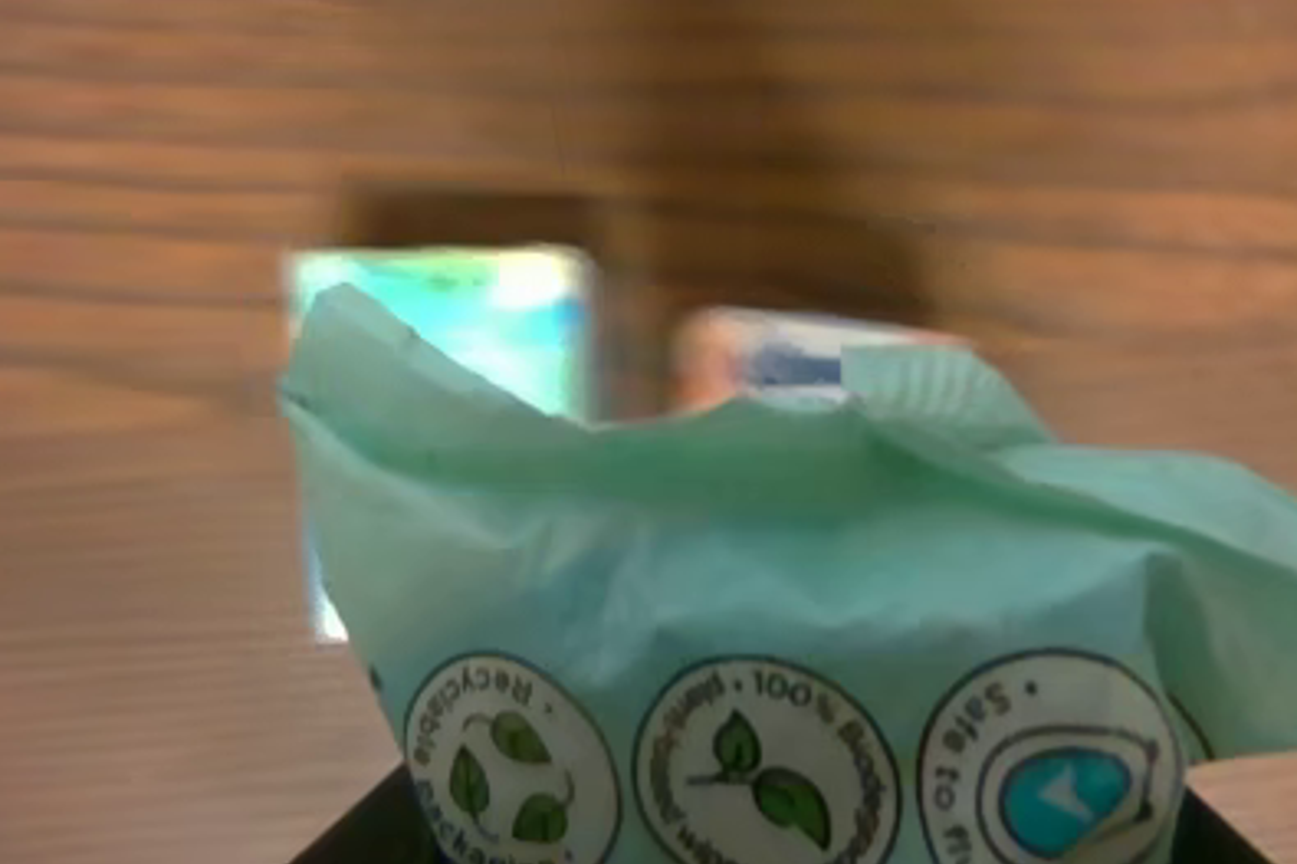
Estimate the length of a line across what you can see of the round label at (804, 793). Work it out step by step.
Actual size ~ 1.5 cm
Edges: (638, 738), (896, 824)
Size in pixels = sqrt((896 - 638)**2 + (824 - 738)**2) = 272 px
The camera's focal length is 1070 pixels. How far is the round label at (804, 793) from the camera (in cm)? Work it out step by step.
Distance = focal length * actual size / size in pixels = 1070 * 1.5 / 272 = 5.9 cm
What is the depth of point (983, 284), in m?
0.236
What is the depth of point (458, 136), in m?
0.225
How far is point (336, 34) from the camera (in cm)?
22.2
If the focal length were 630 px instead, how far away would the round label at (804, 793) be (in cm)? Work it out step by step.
Distance = focal length * actual size / size in pixels = 630 * 1.5 / 272 = 3.5 cm
